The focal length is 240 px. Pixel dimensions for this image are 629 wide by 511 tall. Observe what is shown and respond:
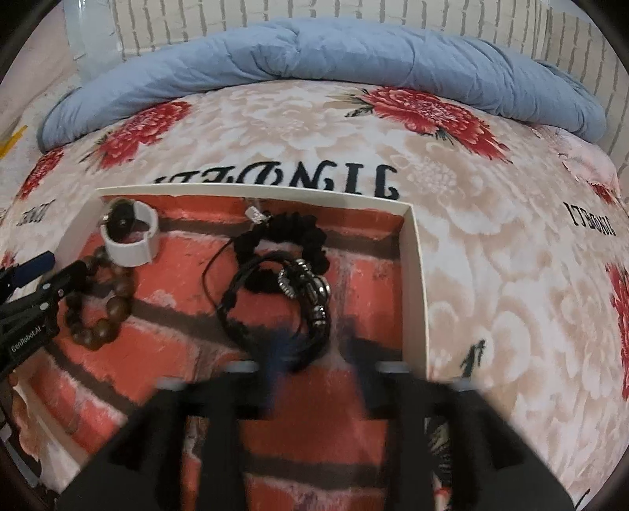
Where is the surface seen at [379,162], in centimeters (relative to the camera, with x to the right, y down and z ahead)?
(6.9, -10.2, 23.9)

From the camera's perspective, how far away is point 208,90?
0.42m

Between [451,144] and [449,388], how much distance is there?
0.31 metres

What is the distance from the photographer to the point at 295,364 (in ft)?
0.42

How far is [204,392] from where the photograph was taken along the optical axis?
6.8 cm

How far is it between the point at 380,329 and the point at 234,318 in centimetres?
9.3

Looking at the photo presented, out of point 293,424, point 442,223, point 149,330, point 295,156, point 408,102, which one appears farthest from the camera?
point 408,102

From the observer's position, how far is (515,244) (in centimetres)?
17.5

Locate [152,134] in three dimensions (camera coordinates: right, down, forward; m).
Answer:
(-0.295, -0.224, 0.323)

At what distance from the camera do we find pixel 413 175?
229mm

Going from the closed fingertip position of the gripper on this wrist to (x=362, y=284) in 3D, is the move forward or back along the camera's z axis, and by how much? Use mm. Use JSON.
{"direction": "forward", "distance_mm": 33}

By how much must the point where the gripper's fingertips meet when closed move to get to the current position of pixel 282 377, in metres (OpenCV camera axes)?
(-0.020, 0.033, -0.001)

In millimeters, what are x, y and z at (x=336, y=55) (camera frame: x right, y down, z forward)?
(43, -409, 361)

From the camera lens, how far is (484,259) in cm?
17.3

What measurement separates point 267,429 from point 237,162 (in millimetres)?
245

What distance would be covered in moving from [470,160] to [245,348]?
318 mm

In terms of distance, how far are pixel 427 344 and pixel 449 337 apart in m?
0.05

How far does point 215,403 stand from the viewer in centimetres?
6.2

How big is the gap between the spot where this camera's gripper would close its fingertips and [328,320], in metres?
0.01

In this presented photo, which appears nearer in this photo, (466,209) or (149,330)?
(149,330)

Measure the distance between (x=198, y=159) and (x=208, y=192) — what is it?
4.21 inches

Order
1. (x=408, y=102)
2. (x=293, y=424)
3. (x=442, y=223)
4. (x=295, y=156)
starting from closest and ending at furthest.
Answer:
(x=293, y=424)
(x=442, y=223)
(x=295, y=156)
(x=408, y=102)

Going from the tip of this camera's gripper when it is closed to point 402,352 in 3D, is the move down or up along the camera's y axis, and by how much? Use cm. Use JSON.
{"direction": "down", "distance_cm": 2.1}

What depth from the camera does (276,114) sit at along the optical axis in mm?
308

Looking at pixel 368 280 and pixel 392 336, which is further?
pixel 368 280

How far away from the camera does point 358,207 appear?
17.2cm

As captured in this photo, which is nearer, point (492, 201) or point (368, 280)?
point (368, 280)
